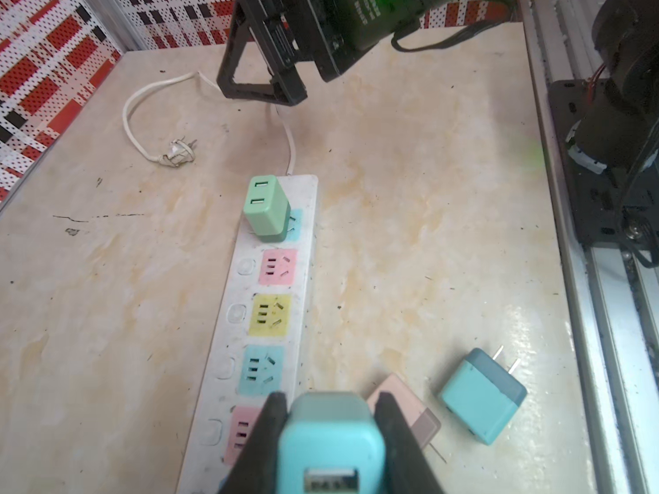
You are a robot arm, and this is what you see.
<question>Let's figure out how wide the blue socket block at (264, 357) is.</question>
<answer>Roughly 33 millimeters.</answer>
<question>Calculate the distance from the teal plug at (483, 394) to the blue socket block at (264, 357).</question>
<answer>Roughly 161 millimeters.</answer>
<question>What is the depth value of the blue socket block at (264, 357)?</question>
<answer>Roughly 240 millimeters.</answer>
